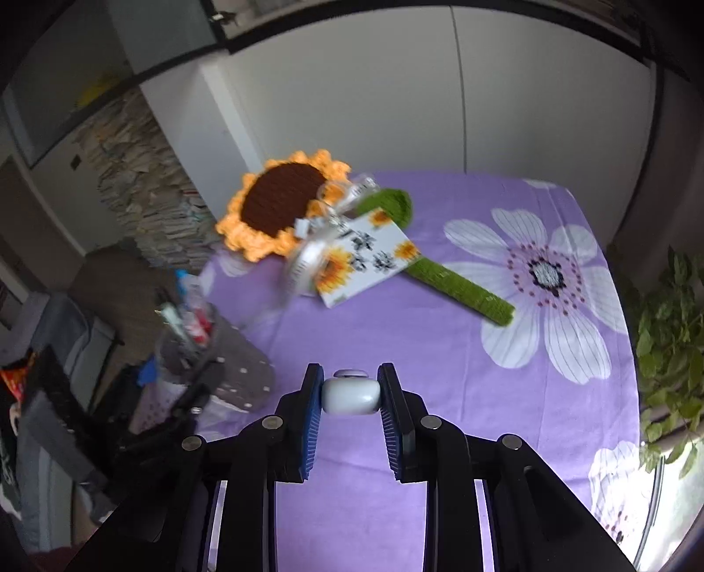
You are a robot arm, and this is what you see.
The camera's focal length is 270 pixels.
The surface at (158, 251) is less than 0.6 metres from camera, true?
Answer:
No.
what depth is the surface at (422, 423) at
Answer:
7.4 centimetres.
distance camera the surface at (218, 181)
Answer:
65.6 centimetres.
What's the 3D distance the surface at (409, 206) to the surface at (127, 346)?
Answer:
148.8 centimetres.
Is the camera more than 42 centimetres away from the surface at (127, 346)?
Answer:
Yes.
